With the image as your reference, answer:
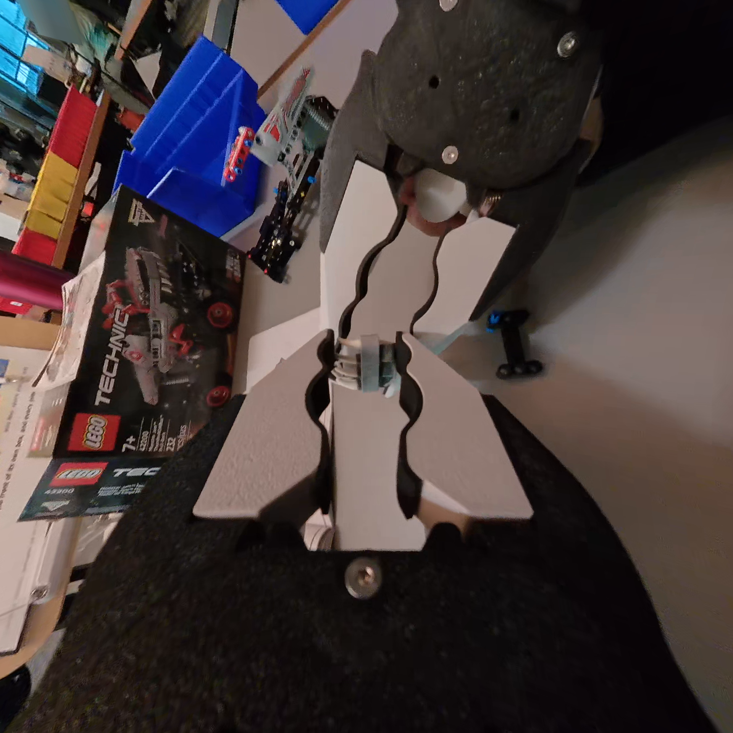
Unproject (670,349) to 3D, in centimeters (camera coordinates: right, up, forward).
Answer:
(14.6, 0.8, 14.8)

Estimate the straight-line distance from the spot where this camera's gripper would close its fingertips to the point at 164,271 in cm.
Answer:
28.6

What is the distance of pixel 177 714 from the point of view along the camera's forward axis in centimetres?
3.8

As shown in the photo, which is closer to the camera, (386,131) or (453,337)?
(386,131)

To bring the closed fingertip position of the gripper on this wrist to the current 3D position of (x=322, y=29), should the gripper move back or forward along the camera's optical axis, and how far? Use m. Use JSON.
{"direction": "forward", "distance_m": 0.270}

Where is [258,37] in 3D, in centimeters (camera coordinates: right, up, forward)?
(-19.7, 60.0, 56.1)

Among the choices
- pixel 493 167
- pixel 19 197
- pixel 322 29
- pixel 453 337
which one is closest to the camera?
pixel 493 167

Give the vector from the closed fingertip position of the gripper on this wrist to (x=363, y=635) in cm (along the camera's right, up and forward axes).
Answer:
(0.0, -5.3, -10.9)

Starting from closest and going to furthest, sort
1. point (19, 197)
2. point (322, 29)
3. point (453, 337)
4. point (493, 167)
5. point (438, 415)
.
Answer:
point (438, 415)
point (493, 167)
point (453, 337)
point (322, 29)
point (19, 197)

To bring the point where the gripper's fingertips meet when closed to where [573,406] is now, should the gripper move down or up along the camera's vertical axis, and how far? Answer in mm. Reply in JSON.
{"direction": "down", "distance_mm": 36}

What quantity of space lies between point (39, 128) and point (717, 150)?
7.137m

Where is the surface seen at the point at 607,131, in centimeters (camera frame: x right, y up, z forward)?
(13.8, 13.4, 17.6)

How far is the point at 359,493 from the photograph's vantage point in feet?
0.762

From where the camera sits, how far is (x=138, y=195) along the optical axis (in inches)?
12.44

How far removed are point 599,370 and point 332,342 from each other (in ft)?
0.465

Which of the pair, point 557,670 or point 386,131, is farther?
point 386,131

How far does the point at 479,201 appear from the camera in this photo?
0.400ft

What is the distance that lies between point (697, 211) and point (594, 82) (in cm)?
10.8

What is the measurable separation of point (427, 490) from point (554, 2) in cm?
14.5

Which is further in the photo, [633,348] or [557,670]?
[633,348]

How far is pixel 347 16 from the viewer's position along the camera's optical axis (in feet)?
1.280

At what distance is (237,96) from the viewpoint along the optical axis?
416mm

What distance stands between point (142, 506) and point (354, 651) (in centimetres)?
5.1

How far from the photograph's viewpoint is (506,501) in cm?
6.6

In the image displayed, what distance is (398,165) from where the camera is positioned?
12.3 cm

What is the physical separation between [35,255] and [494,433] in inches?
77.10

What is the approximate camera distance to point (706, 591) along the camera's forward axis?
4.94 inches
